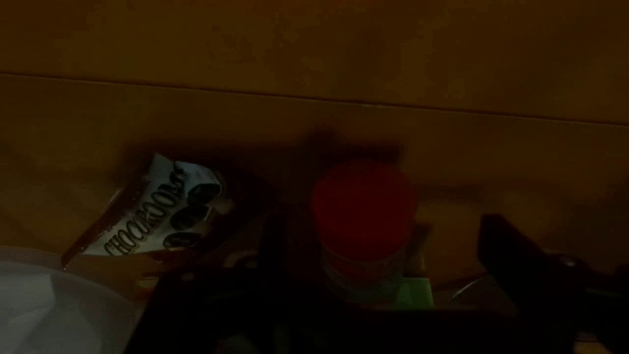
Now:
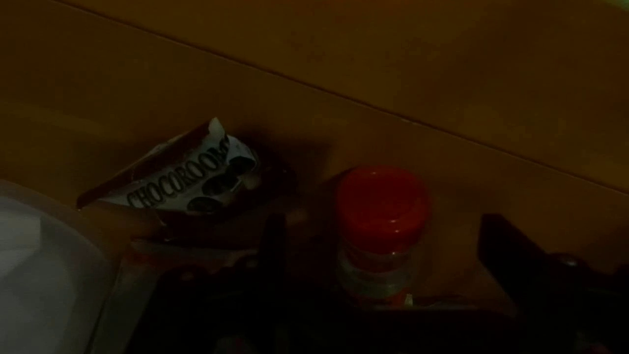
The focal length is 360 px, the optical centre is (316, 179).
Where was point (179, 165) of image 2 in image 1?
[137, 208]
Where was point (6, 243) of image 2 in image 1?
[21, 307]
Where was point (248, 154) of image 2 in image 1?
[211, 179]
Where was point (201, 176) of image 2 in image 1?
[163, 214]
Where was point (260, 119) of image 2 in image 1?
[214, 140]
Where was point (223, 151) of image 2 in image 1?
[177, 184]
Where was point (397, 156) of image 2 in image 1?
[372, 144]
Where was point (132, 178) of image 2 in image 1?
[100, 229]
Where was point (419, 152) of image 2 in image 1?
[395, 135]
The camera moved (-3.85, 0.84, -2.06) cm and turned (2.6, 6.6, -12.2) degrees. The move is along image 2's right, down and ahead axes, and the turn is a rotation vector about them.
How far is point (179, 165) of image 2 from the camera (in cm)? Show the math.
In image 1: (137, 208)
Lens distortion: small
Without the rotation = (137, 208) rotated by (-2.6, -6.6, 12.2) degrees = (78, 181)
Shift in x = 78 - 179 = -101 px
Pixels from centre = 78 - 316 = -238 px
Depth = (focal length * move right - pixels from centre * move ahead) / shift = (360 * (-3.85) - (-238) * (-2.06)) / (-101) = (-1386 - 490.28) / (-101) = -1876.28 / (-101) = 18.6 cm
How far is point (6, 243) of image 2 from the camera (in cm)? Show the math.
In image 1: (21, 307)
Lens distortion: small
Without the rotation = (21, 307) rotated by (-2.6, -6.6, 12.2) degrees = (-87, 263)
Shift in x = -87 - 6 = -93 px
Pixels from centre = -87 - 316 = -403 px
Depth = (focal length * move right - pixels from centre * move ahead) / shift = (360 * (-3.85) - (-403) * (-2.06)) / (-93) = (-1386 - 830.18) / (-93) = -2216.18 / (-93) = 23.8 cm
